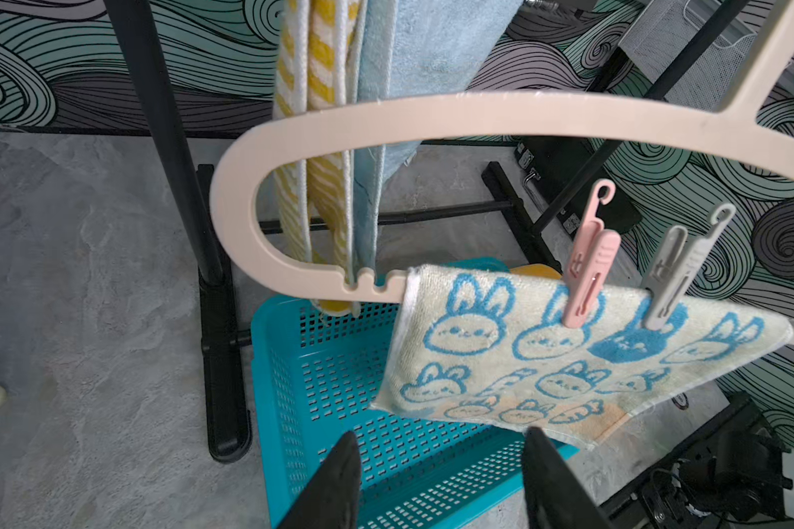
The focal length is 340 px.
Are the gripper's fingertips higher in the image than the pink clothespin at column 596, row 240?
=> no
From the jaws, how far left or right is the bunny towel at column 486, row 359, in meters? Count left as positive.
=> -0.029
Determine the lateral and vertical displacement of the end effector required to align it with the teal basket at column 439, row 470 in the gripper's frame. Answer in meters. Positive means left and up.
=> (0.003, -0.335)
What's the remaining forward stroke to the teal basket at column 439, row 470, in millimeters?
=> 197
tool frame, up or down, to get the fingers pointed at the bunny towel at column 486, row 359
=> down
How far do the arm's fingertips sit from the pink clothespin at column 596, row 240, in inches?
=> 5.1
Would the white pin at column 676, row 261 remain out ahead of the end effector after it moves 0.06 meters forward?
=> yes
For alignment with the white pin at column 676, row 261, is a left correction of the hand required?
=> no
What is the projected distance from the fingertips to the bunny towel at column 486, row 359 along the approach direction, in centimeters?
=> 10.7
